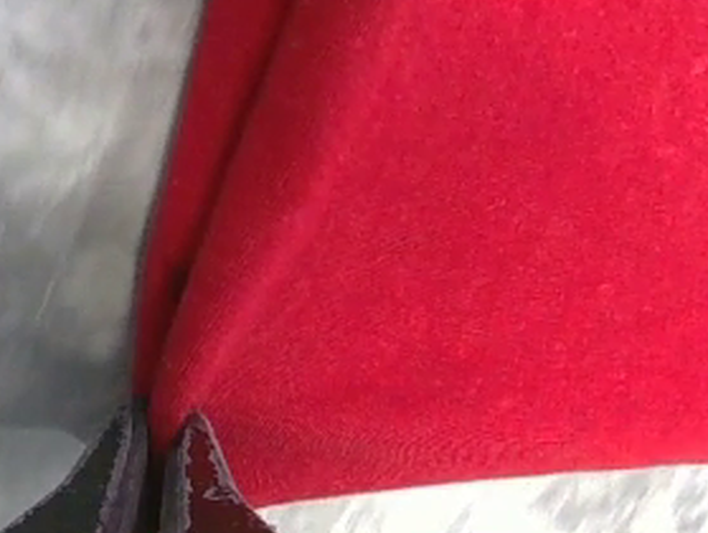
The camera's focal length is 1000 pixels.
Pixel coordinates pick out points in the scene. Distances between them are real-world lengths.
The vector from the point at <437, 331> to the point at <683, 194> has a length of 2.5 inches.
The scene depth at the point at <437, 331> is 7.1 inches.
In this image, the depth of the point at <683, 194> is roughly 8.2 inches.
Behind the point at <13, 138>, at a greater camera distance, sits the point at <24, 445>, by 0.9 inches.
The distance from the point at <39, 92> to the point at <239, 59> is 1.1 inches.
